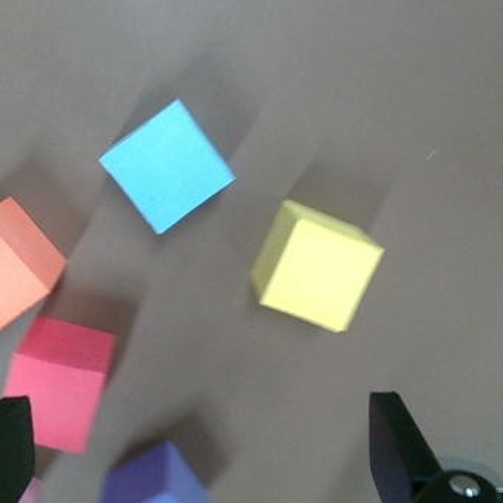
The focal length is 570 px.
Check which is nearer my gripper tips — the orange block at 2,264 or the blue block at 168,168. the blue block
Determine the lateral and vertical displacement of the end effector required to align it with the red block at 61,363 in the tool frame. left 10.2 centimeters, then down 7.0 centimeters
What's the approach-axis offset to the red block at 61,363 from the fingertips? about 19.5 centimeters
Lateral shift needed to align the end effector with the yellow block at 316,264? right 6.2 centimeters
